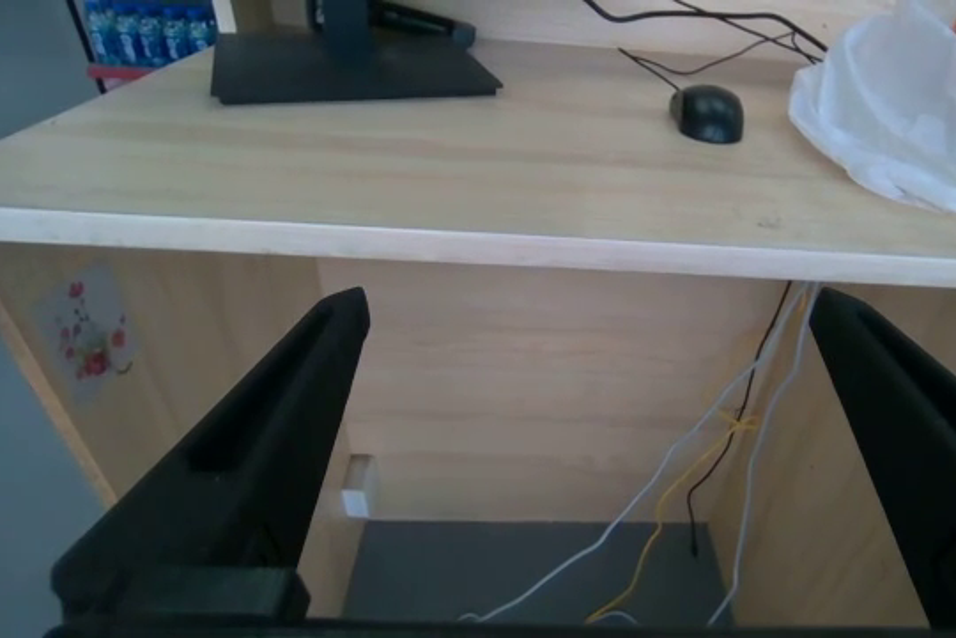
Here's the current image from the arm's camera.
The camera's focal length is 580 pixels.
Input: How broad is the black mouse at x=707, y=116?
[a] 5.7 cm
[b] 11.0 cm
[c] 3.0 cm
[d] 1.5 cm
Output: a
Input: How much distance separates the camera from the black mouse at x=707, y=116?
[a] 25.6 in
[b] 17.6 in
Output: b
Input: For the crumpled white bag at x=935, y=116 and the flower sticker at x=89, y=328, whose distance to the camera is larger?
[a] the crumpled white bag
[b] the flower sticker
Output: b
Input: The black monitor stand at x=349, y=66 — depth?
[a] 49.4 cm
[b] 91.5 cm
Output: a
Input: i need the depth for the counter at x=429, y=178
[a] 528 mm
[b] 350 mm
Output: b
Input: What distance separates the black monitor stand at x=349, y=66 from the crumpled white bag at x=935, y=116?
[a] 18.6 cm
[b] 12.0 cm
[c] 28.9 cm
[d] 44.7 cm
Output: d
